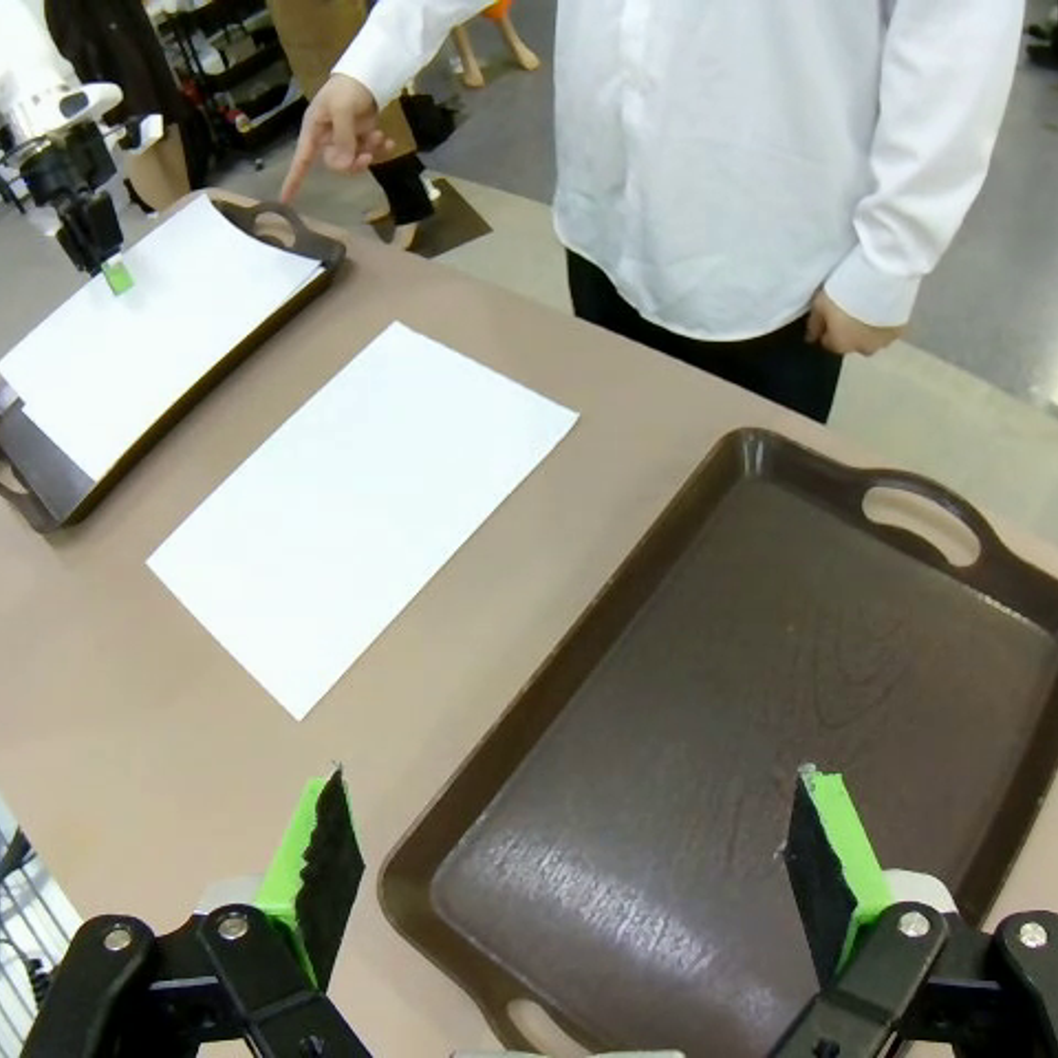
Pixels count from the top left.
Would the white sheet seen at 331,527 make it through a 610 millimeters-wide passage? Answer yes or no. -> Yes
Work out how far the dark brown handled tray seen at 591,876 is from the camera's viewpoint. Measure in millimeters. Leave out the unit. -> 426
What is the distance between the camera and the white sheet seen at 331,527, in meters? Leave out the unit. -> 0.608
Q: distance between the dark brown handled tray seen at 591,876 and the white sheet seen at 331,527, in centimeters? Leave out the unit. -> 33.3
